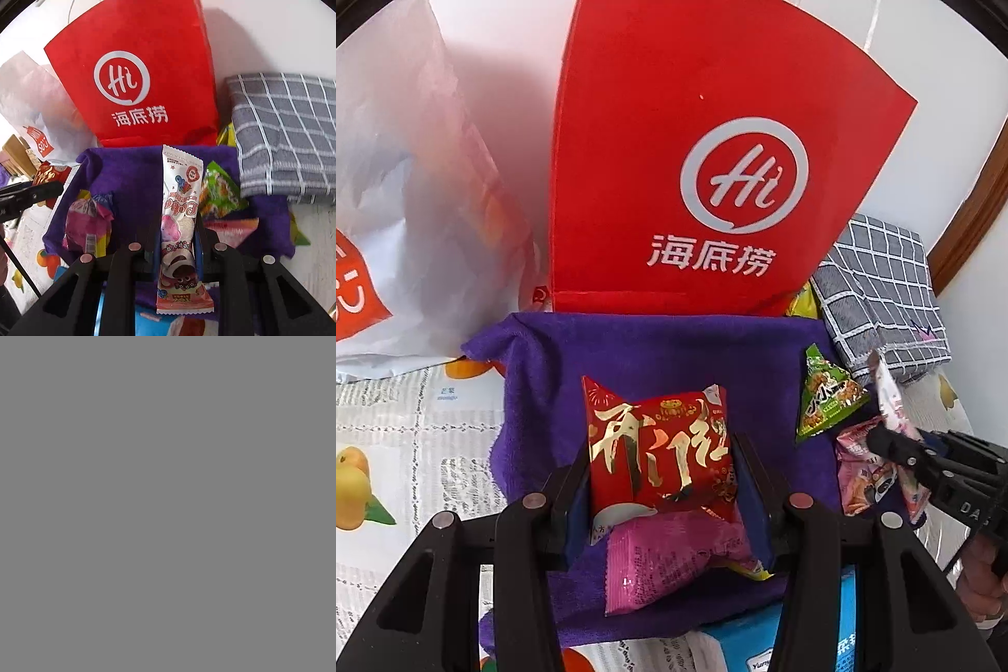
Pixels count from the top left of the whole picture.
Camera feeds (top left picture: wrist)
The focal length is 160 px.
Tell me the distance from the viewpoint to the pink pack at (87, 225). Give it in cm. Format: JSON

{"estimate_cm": 16}

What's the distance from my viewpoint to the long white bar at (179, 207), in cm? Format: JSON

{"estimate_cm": 10}

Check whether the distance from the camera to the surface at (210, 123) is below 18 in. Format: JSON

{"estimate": true}

